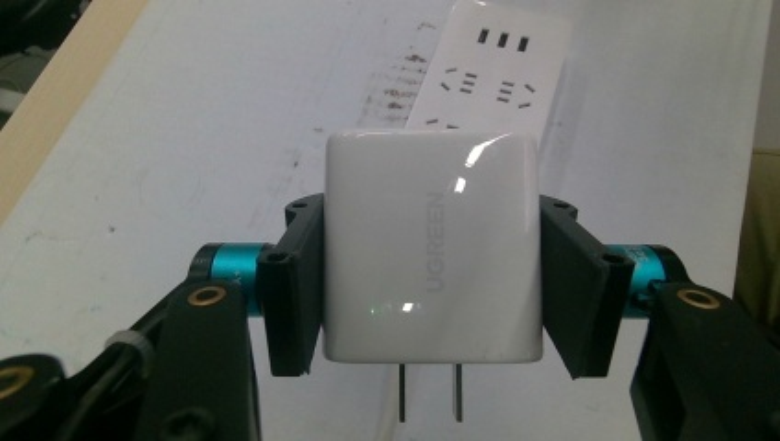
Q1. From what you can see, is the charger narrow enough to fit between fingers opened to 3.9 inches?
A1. Yes.

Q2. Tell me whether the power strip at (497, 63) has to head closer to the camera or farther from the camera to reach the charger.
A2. Closer.

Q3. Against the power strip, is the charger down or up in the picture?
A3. Down.

